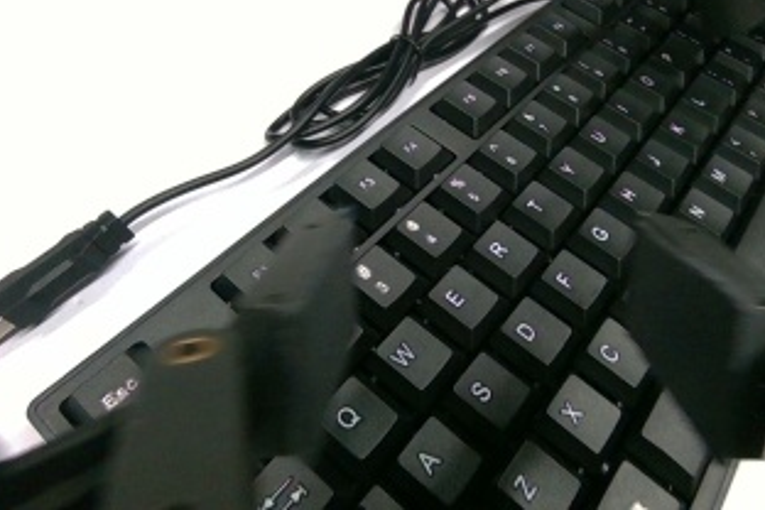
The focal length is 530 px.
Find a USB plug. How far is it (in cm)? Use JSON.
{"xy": [33, 290], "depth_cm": 13.4}
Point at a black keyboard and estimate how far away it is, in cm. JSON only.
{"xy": [616, 116], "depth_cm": 18.0}
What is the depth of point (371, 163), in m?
0.160
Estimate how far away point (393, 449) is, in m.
0.115
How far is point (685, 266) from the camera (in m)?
0.080
